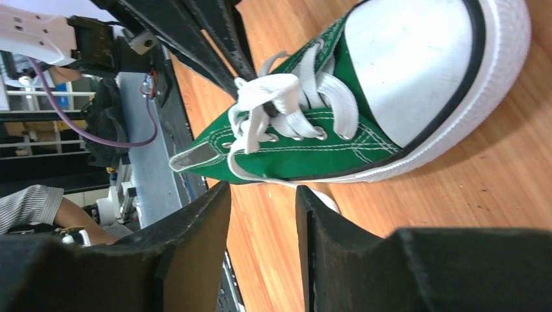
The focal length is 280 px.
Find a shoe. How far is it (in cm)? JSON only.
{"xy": [394, 84], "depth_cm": 11.8}
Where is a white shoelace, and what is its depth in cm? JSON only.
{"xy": [317, 97], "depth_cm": 14.8}
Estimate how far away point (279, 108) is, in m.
0.137
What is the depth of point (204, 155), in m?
0.242
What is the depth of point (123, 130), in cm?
84.3
